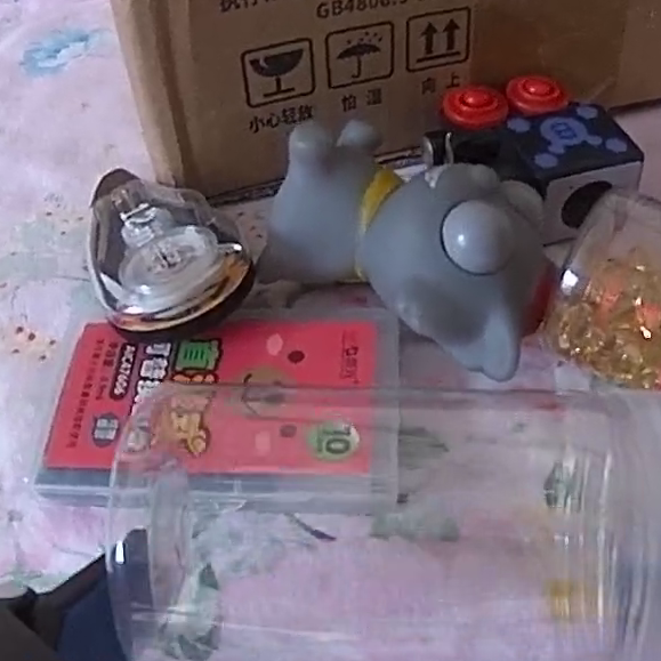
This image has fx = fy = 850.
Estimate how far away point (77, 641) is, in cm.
10.5
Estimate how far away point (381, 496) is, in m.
0.123
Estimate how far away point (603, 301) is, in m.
0.191
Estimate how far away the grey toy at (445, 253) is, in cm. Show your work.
True size: about 7.0 cm
Edges: (283, 182), (547, 298)
Size in pixels = sqrt((547 - 283)^2 + (298 - 182)^2) = 288 px
Depth = focal length * true size / size in pixels = 850 * 7.0 / 288 = 20.7 cm
